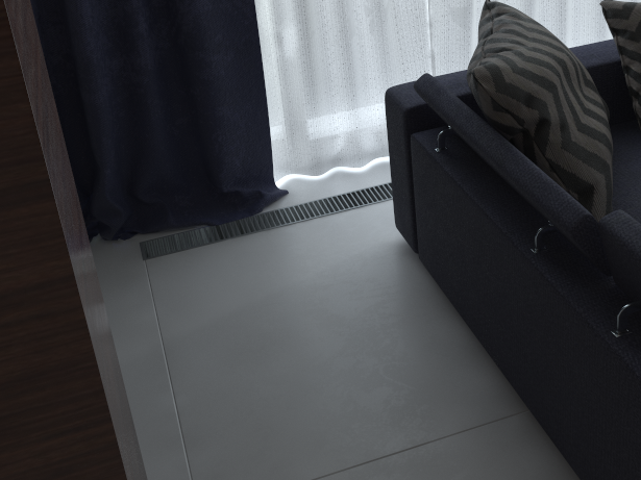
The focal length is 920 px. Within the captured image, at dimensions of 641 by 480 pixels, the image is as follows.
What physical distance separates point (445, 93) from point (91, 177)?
4.17ft

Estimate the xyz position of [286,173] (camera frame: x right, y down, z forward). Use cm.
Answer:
(-12, -23, 323)

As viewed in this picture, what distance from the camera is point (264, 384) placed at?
7.69ft

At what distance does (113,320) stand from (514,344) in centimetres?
115

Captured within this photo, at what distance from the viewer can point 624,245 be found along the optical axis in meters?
1.62

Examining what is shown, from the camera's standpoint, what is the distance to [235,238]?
2941mm

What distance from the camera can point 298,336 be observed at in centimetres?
249

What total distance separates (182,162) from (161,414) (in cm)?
100

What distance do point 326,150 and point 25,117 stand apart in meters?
2.13

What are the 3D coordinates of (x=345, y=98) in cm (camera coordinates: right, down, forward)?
(8, -48, 310)

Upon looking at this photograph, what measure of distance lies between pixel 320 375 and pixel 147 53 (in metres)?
1.12

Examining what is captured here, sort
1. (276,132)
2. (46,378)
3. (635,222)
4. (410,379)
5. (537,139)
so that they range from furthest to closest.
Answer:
(276,132) → (410,379) → (537,139) → (635,222) → (46,378)

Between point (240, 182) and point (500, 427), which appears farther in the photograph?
point (240, 182)

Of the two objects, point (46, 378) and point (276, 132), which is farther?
point (276, 132)

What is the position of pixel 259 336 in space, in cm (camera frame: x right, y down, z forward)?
(-16, 25, 251)

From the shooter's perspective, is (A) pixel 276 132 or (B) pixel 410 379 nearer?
(B) pixel 410 379

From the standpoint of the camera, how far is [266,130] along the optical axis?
10.0 feet

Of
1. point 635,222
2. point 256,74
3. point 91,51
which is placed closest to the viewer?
point 635,222

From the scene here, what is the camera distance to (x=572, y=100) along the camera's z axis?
2.15 metres

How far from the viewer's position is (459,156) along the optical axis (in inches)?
90.5

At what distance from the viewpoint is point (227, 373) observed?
7.87 feet

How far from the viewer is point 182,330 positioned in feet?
8.43

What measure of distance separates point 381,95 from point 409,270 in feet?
2.41
